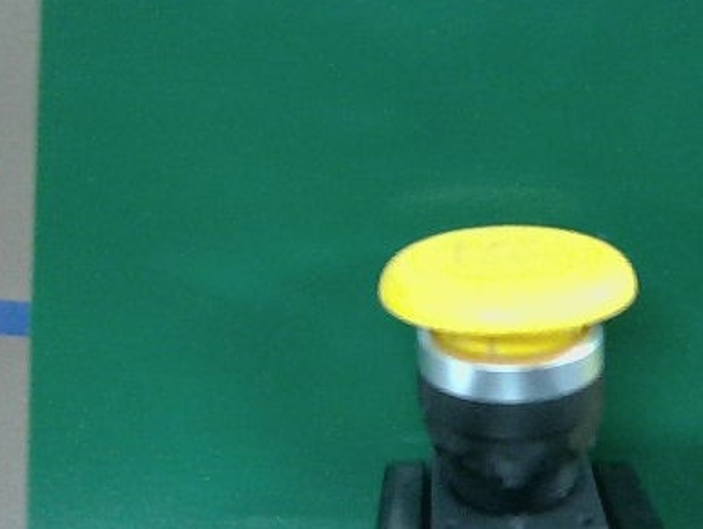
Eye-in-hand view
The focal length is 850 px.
Input: If you stretched a string from the surface at x=64, y=435 straight to the surface at x=652, y=44, how long would it be?
Output: 13.1 centimeters.
Input: In this picture, how far from the camera is the surface at x=574, y=86?
Output: 14.6 centimeters.
Input: Of the surface at x=64, y=435 and the surface at x=30, y=62, which is a longer way from the camera?
Output: The surface at x=30, y=62.
Input: Report the depth value at the surface at x=574, y=88.
Output: 14.6 centimeters.
Input: Of the surface at x=652, y=44 and the surface at x=141, y=497, which sits deeper in the scene?
Output: The surface at x=141, y=497.
